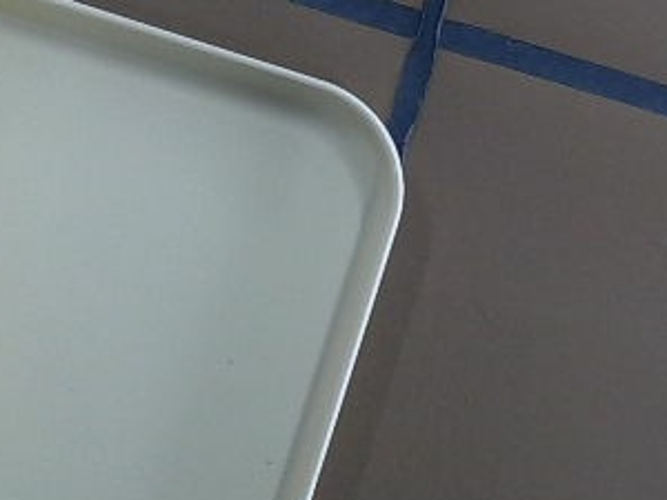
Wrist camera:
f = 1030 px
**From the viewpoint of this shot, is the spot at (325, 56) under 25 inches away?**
yes

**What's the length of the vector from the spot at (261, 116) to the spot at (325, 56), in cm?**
Estimated: 2.8 centimetres.

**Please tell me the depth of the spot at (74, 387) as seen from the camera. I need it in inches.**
Roughly 12.7 inches from the viewpoint.

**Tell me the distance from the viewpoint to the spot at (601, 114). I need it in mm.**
About 327 millimetres from the camera.

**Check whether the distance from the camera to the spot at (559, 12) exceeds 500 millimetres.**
no

